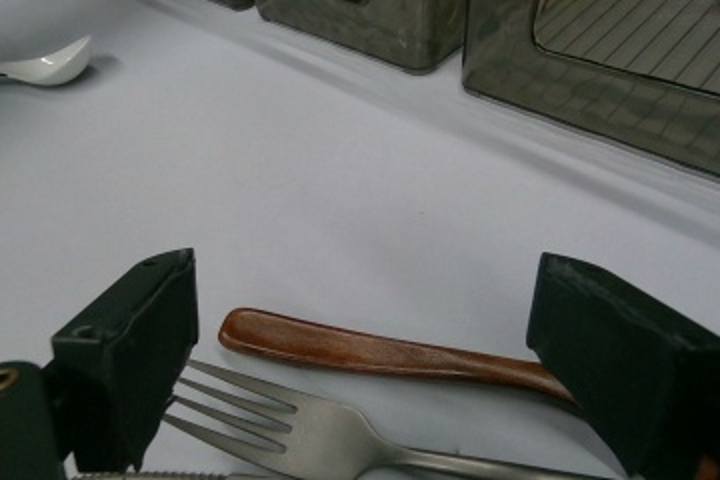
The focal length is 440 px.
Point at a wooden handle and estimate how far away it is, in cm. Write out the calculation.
Location: (263, 335)
Endpoints: (394, 375), (401, 340)
Size in pixels = √((401 − 394)² + (375 − 340)²) = 36 px
Actual size ≈ 1.1 cm
Distance from the camera = focal length × actual size / size in pixels = 440 × 1.1 / 36 = 13.4 cm
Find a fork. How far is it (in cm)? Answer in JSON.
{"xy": [331, 445], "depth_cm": 12.5}
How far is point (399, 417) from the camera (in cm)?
12.8
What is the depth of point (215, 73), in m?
0.275
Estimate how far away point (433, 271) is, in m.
0.157
